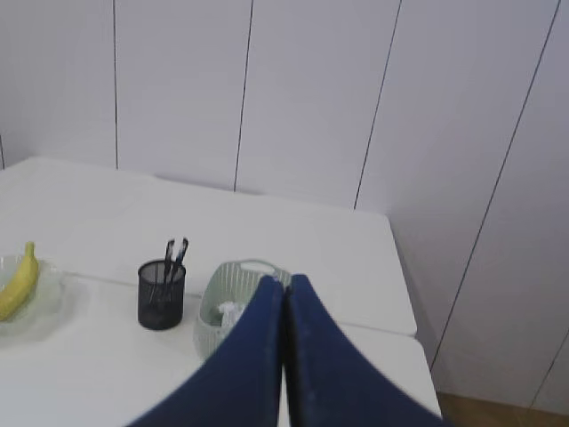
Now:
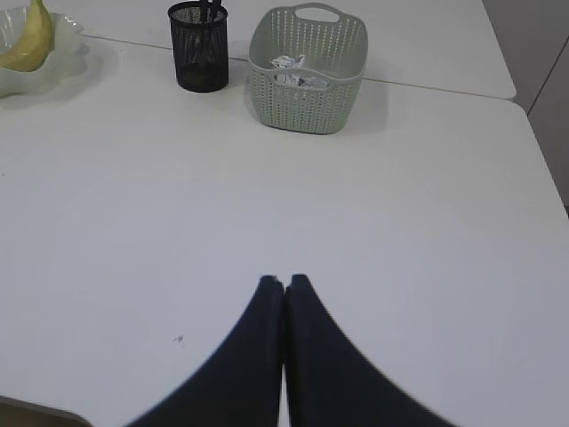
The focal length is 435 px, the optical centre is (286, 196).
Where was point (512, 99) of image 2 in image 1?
[413, 335]
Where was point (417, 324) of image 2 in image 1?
out of view
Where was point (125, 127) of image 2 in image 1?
[88, 370]
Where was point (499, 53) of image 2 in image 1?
[403, 289]
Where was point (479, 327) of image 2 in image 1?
out of view
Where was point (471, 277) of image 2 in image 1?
out of view
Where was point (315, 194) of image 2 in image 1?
out of view
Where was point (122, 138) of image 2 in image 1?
[84, 382]
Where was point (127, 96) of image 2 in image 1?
[93, 337]
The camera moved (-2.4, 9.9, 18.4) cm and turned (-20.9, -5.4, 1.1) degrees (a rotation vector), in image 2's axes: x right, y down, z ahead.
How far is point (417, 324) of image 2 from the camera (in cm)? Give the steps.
Same point in image 1: out of view, so can't triangulate
Depth by eye: about 39.3 cm
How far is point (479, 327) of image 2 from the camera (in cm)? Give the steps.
Same point in image 1: out of view, so can't triangulate
Depth by eye: about 39.5 cm
